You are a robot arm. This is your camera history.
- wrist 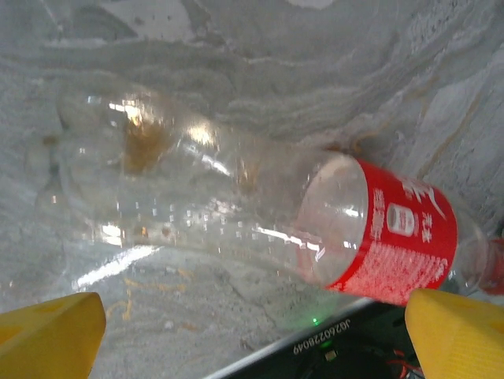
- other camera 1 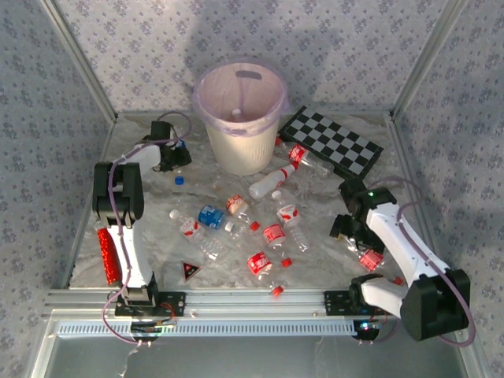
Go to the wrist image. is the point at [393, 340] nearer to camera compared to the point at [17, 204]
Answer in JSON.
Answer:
{"value": false}
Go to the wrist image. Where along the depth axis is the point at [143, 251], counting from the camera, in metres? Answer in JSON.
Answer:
{"value_m": 0.171}
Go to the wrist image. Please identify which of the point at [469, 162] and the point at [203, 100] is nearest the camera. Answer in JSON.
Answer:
{"value": "point at [203, 100]"}
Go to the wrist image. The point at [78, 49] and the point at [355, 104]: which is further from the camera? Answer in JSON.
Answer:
{"value": "point at [355, 104]"}
